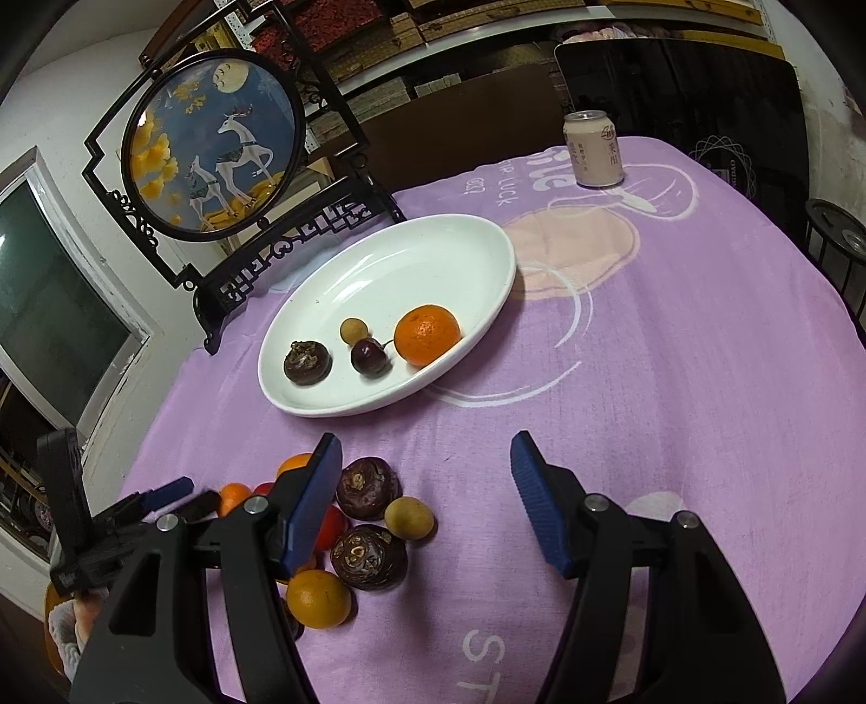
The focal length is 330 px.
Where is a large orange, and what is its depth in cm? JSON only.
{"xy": [428, 331], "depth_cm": 21.9}
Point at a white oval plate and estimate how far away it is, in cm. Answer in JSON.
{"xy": [455, 262], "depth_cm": 32.1}
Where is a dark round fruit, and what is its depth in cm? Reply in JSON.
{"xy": [368, 558], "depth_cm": 14.8}
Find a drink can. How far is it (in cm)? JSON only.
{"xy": [590, 133], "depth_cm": 28.0}
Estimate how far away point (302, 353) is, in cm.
27.5
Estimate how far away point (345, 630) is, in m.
0.137
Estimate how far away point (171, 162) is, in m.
0.324
